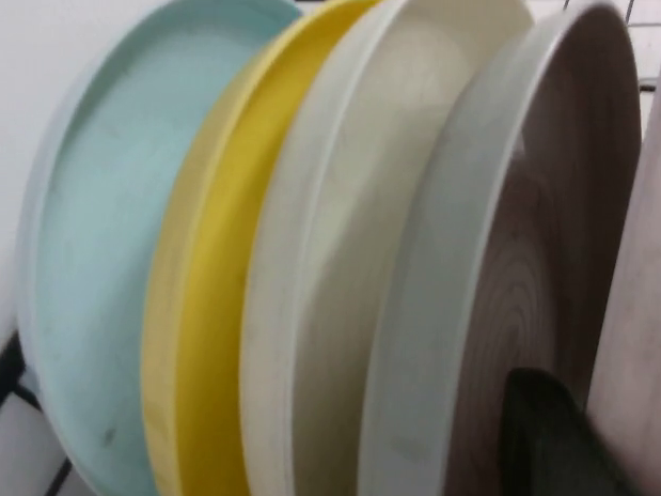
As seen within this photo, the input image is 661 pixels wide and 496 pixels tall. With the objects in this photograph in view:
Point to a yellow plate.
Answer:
[215,300]

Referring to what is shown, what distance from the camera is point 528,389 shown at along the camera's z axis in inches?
4.07

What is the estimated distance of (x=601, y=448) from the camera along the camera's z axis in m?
0.086

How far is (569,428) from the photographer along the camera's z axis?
90mm

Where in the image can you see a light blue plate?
(96,257)

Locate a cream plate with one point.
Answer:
(355, 257)

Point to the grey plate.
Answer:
[523,257]

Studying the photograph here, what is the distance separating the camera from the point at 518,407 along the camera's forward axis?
10.2cm
